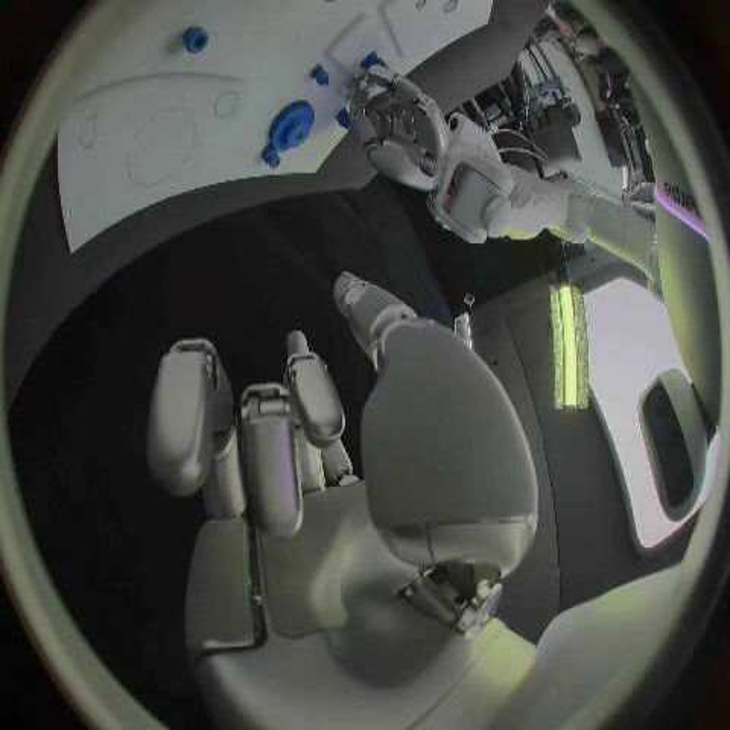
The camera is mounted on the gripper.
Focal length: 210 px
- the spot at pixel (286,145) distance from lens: 18 centimetres
